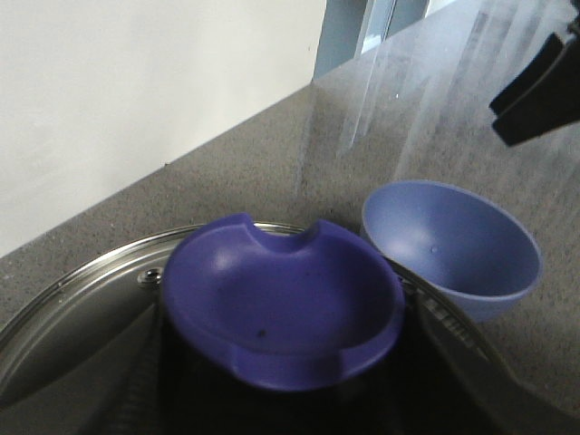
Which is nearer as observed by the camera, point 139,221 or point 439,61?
point 139,221

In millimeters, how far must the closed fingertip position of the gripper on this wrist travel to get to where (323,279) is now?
17

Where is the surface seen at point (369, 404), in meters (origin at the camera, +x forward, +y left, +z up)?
(0.122, -0.021, -0.055)

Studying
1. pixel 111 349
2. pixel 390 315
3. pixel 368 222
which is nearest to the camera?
pixel 111 349

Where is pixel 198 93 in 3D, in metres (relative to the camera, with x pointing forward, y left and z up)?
(0.505, 0.103, 0.119)

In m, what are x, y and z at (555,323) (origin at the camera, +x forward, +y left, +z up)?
(0.403, -0.237, -0.110)

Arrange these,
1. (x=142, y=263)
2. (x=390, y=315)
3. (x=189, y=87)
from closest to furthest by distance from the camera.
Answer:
(x=390, y=315), (x=142, y=263), (x=189, y=87)

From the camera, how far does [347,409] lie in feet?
0.376

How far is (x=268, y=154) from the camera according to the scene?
559mm

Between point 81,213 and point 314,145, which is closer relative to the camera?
point 81,213

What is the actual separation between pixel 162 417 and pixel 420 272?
0.349m

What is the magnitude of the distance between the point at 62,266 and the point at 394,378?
334 mm

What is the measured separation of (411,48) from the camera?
3.307 ft

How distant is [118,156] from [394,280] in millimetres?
374

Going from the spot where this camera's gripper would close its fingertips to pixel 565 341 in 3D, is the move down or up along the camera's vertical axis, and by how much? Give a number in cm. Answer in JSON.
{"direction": "down", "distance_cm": 8.9}

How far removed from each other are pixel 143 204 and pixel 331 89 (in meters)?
0.423

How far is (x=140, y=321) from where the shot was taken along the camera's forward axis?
3.72 inches

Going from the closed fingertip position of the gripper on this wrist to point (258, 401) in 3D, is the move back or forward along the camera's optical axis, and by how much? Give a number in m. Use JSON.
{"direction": "back", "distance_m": 0.018}

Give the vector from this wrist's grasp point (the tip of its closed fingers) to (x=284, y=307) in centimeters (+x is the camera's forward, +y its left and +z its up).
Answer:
(0.2, 0.1, 0.4)

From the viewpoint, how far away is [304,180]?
20.76 inches

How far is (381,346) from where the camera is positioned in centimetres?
10.3

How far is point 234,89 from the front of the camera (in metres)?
0.568

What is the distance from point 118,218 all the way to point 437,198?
30.2cm

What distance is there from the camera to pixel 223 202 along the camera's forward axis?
0.470 metres

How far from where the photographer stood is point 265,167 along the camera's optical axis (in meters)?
0.536

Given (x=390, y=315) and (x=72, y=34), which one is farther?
(x=72, y=34)

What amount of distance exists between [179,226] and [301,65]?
0.390 metres
